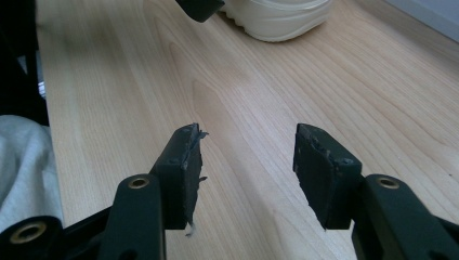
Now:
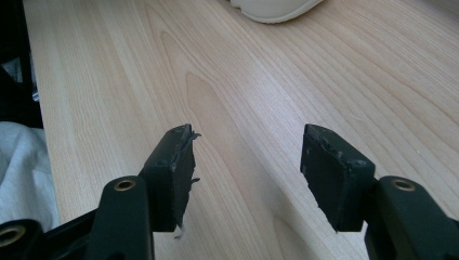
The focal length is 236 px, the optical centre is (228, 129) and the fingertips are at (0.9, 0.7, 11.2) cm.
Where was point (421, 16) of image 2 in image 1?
[398, 45]
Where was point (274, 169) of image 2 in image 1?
[273, 169]
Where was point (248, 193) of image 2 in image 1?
[249, 189]
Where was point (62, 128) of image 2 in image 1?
[68, 125]
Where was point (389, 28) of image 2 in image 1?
[372, 53]
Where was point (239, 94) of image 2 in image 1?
[242, 102]
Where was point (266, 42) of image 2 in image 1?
[266, 58]
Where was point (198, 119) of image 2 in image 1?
[203, 122]
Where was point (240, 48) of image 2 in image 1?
[243, 61]
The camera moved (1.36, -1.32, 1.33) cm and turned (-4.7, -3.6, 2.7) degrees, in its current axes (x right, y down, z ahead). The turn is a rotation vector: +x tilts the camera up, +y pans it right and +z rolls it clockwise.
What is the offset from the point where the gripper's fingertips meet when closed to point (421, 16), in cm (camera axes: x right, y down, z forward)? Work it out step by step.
Match in image 1: (398, 45)
Lens distortion: small
Corrected for the turn = (398, 45) rotated by (4.7, 3.6, -2.7) degrees = (423, 8)
Shift in y = 8 - 16 = -8 px, too small to triangulate
Depth by eye ≈ 18.3 cm
Right of the camera = (x - centre x) × depth / focal length = (421 - 228) × 18.3 / 236 = 15.0 cm
Down from the camera = (y - centre y) × depth / focal length = (16 - 129) × 18.3 / 236 = -8.8 cm
From the fingertips = (right, down, depth) - fingertips = (15.0, -8.8, 18.3) - (0.9, 0.7, 11.2) = (14.1, -9.5, 7.1) cm
If I closed now, would that point be between the fingertips? no
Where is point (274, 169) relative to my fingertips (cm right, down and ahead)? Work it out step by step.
Match in image 1: (273, 169)
Lens distortion: small
Corrected for the turn = (273, 169) rotated by (4.7, 3.6, -2.7) degrees = (289, 147)
Shift in y = 147 - 169 = -22 px
Pixels from centre = 147 - 129 = 18 px
Depth = (focal length × move down - pixels from centre × move ahead) / shift = (236 × (-1.32) - 18 × 1.33) / (-22) = (-311.52 - 23.94) / (-22) = -335.46 / (-22) = 15.2 cm
Right of the camera = (x - centre x) × depth / focal length = (274 - 228) × 15.2 / 236 = 3.0 cm
Down from the camera = (y - centre y) × depth / focal length = (169 - 129) × 15.2 / 236 = 2.6 cm
From the fingertips = (right, down, depth) - fingertips = (3.0, 2.6, 15.2) - (0.9, 0.7, 11.2) = (2.1, 1.9, 4.0) cm
If I closed now, would that point be between the fingertips? no
